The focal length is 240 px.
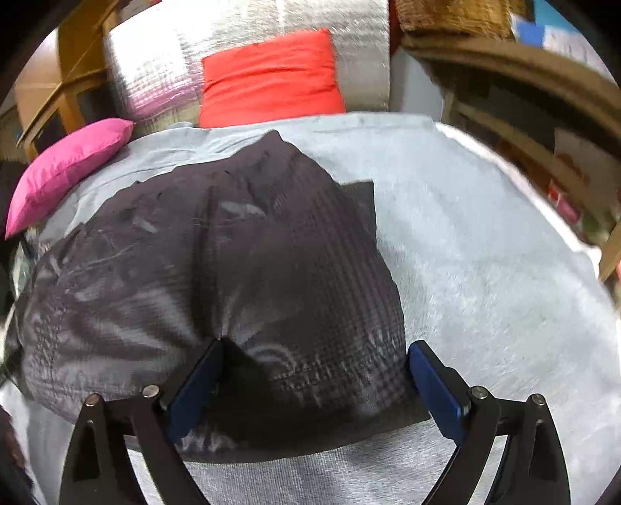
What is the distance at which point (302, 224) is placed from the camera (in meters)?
0.15

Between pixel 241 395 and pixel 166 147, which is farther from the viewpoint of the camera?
pixel 166 147

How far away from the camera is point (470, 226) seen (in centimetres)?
18.8

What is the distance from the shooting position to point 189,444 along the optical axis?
7.8cm

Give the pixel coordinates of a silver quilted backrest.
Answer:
(239,26)

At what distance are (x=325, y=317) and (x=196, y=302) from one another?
0.07m

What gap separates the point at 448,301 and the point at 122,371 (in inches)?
8.17

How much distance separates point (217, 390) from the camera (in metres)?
0.09

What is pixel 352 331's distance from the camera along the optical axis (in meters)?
0.11

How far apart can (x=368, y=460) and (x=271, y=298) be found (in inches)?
3.99

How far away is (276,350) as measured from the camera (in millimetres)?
105

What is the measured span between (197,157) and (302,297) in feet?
1.23

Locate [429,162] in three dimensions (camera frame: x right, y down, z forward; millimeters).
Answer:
(155, -145, 271)

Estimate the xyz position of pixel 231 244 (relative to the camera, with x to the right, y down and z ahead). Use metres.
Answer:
(-0.052, -0.017, 0.143)

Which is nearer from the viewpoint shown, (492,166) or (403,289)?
(403,289)

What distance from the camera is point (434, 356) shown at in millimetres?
87

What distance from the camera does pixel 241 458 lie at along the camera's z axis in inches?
3.10
